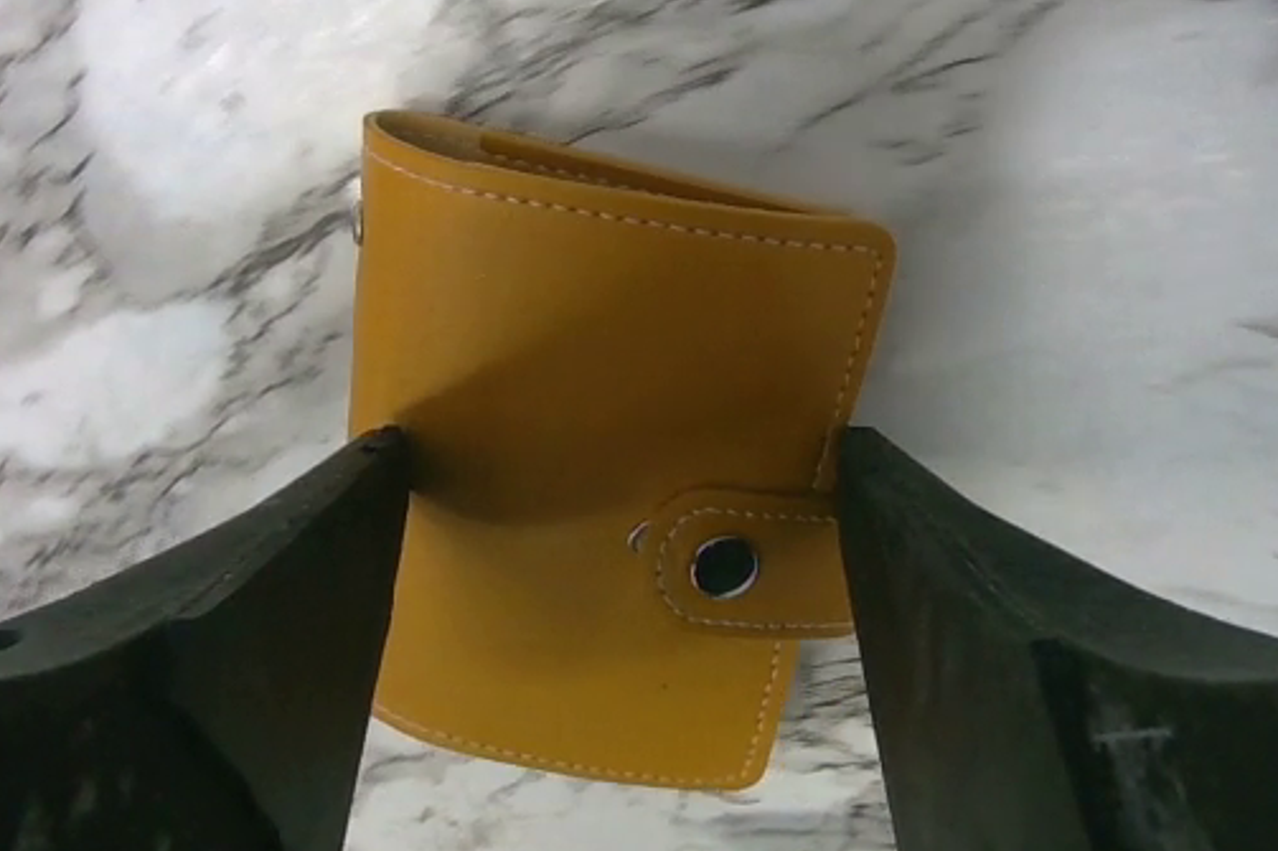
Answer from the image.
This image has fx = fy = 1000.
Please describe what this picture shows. The picture shows a mustard-yellow, wallet-like case with stitched edges and a snap-fastened strap, positioned between two dark gripper fingers over a white and grey marble-patterned surface.
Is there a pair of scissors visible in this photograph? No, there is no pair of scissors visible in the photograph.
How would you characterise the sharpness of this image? The image is somewhat soft, with limited fine detail.
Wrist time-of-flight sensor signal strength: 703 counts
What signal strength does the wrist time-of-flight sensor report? The wrist time-of-flight sensor reports a signal strength of 703 counts.
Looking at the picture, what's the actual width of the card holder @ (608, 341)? ~7.3 centimeters
